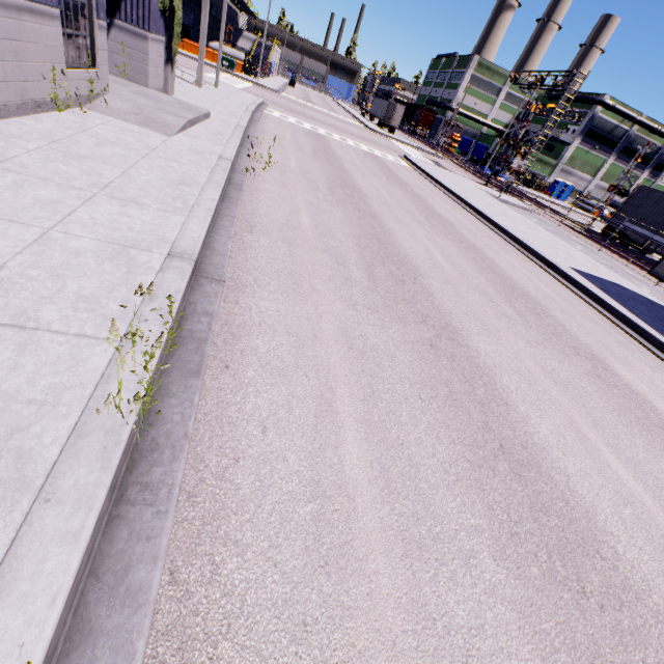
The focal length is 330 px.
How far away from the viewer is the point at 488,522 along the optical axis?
9.99ft

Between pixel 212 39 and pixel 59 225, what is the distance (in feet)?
207

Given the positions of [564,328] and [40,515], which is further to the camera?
[564,328]

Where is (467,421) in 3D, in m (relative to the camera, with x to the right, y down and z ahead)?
(1.65, 1.09, 4.05)

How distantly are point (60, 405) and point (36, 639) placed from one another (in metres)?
1.35

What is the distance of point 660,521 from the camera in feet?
12.5

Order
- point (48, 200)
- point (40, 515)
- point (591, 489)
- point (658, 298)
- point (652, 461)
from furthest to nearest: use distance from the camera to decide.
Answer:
point (658, 298), point (652, 461), point (48, 200), point (591, 489), point (40, 515)

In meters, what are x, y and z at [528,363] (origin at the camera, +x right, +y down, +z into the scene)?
(3.44, 0.55, 5.80)

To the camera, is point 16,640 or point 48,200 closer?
point 16,640

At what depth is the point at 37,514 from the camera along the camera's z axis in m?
1.81

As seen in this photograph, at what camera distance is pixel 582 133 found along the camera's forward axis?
177 feet

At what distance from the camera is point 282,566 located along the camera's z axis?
7.37 feet

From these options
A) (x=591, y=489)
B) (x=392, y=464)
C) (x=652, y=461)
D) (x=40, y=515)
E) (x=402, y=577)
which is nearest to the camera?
(x=40, y=515)

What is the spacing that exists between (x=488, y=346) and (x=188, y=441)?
199 inches

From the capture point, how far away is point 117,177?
554 centimetres

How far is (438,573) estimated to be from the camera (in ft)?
8.36

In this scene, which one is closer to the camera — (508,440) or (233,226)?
(508,440)

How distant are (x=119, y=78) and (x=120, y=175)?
8715 mm

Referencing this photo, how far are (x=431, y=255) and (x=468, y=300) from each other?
2132 millimetres

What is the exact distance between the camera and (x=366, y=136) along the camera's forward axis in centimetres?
3188

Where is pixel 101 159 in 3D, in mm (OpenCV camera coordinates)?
(-4118, -3081, 5922)

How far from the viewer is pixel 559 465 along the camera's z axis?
3.99m

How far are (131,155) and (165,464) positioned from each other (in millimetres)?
6678
